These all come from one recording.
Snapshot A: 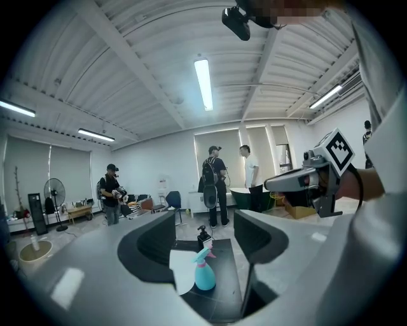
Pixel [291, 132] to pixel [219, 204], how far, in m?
Approx. 3.54 m
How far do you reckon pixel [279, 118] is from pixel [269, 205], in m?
Approx. 2.95 m
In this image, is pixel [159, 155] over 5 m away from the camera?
Nope
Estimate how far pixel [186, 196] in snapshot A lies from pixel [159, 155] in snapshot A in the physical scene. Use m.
Approx. 1.67 m
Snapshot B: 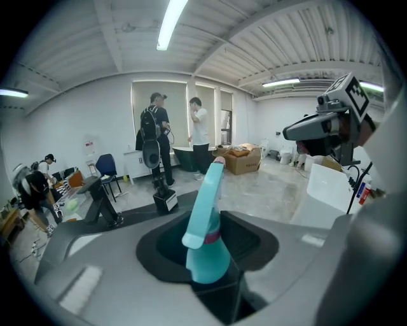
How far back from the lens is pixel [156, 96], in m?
Approx. 1.28 m
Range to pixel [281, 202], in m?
Approx. 1.24 m
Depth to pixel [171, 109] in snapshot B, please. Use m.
Approx. 2.39 m
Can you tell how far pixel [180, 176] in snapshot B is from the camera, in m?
Approx. 2.25 m
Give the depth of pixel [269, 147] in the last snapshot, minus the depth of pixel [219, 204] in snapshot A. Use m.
1.74 m
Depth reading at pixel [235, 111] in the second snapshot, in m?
Approx. 3.28 m
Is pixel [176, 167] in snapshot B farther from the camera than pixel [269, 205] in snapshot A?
Yep
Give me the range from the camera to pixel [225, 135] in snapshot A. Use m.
Approx. 3.06 m
